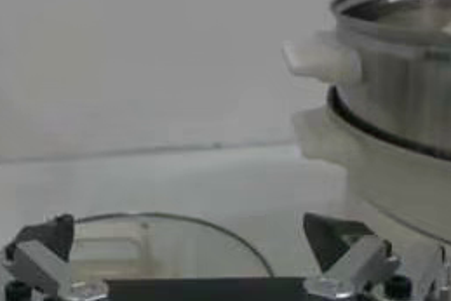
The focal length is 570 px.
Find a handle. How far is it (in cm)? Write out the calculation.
Location: (323, 60)
Opposite edges: (284, 58), (359, 58)
Apparent span = 359 - 284 = 75 px
Physical span: about 5.1 cm
Distance = focal length * physical span / apparent span = 570 * 5.1 / 75 = 38.8 cm
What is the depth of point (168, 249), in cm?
52.6
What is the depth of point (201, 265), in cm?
49.7
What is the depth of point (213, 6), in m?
0.700
